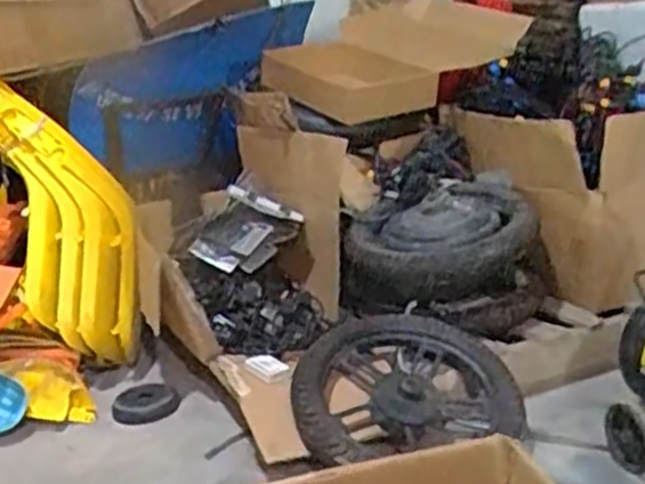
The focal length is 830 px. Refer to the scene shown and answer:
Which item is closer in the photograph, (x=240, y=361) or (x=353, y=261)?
(x=240, y=361)

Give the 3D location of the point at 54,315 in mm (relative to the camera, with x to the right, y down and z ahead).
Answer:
(-551, 151, 1694)

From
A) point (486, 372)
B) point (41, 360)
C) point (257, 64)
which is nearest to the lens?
point (486, 372)

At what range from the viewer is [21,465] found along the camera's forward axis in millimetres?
1557

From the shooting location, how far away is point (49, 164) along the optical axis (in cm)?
168.3

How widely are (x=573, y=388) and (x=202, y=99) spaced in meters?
1.064

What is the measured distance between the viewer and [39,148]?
1681 millimetres

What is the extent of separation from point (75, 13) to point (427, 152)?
77.9cm

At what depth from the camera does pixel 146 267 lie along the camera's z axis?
1635 mm

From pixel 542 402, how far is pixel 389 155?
0.599 m

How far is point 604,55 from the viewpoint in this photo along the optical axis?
73.78 inches

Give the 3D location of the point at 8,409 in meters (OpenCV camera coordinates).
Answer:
(-0.613, 0.327, 1.609)

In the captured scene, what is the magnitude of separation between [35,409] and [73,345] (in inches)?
6.17

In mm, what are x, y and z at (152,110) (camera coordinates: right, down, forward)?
(-413, -321, 2013)

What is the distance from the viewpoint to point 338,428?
133.7 cm

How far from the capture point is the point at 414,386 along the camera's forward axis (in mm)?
1412

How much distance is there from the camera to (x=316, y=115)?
1.732 meters

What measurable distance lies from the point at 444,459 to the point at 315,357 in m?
0.686

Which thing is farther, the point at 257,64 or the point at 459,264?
the point at 257,64

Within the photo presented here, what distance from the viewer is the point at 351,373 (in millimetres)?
1483

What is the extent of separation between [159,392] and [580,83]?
3.760ft

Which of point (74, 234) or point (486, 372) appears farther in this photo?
point (74, 234)

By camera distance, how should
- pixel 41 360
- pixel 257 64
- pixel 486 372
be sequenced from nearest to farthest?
pixel 486 372, pixel 41 360, pixel 257 64
